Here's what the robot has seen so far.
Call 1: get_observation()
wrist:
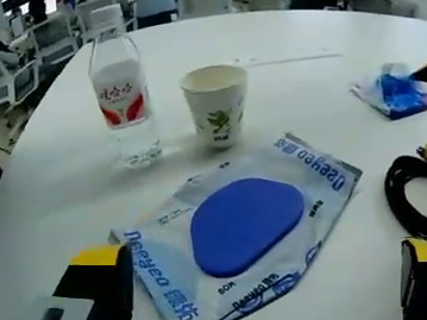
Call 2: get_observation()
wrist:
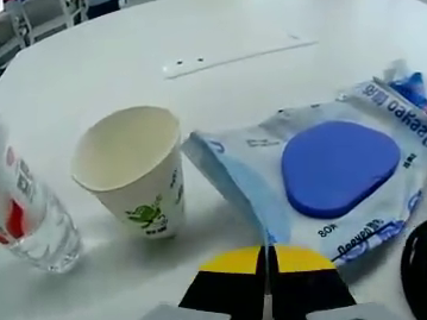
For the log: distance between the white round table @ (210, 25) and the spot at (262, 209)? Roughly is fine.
~0.48 metres.
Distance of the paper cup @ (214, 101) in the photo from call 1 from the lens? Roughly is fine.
~0.25 metres.
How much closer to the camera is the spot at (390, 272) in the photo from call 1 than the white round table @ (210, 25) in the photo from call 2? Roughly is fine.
0.34 metres.
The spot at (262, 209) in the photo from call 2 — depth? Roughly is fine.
~0.14 metres.
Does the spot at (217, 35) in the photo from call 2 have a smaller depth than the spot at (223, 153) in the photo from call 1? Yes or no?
No.
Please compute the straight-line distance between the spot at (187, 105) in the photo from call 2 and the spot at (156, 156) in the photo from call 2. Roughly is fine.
~0.14 metres.
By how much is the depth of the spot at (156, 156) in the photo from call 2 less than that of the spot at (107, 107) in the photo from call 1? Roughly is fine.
0.05 metres.
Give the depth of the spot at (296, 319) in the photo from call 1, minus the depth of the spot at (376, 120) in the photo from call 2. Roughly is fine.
-0.04 metres.
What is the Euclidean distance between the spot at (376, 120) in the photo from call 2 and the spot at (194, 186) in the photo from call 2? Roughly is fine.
~0.18 metres.
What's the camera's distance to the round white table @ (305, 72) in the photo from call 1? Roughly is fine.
~0.43 metres.
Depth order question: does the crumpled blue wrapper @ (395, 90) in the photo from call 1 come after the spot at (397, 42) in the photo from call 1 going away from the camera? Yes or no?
No.
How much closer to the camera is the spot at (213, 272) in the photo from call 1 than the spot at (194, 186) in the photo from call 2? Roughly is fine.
0.04 metres.
